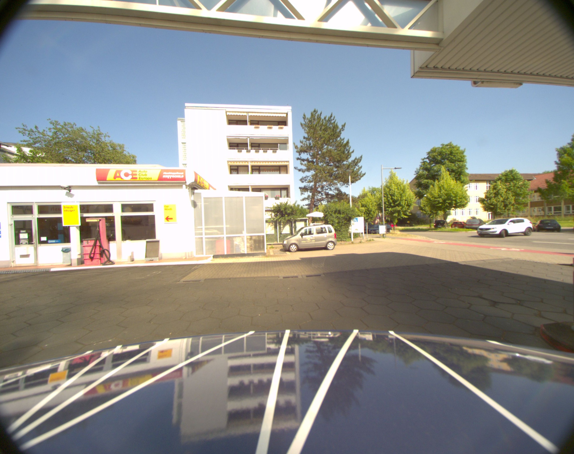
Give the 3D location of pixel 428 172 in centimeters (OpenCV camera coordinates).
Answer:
(3740, -1503, 5364)

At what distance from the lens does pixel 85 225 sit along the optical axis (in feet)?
28.4

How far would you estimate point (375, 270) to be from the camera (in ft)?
23.6

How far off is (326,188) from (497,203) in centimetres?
2413

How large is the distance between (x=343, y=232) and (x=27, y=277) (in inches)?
654

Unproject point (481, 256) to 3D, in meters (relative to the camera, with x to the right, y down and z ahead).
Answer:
(8.58, 1.20, 8.92)

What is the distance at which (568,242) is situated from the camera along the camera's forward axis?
1404cm

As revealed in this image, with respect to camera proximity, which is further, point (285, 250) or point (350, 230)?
point (350, 230)

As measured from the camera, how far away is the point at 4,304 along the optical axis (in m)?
4.93

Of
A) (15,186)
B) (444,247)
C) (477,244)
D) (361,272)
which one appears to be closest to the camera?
(361,272)

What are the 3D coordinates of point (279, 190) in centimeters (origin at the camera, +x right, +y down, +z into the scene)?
(-105, -469, 2430)

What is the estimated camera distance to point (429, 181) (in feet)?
165

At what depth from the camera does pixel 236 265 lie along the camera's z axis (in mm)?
8939

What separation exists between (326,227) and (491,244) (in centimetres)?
1278

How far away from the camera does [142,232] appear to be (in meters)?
13.8

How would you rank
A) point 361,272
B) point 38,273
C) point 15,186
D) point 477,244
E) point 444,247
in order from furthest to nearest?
point 477,244
point 444,247
point 15,186
point 38,273
point 361,272

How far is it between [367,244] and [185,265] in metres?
12.3

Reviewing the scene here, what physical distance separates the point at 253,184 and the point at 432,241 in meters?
18.6

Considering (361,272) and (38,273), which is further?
(38,273)

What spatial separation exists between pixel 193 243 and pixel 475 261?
40.7 feet

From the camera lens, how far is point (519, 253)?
32.2ft

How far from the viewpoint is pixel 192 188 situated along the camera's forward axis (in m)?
9.52

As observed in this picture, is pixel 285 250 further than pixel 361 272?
Yes
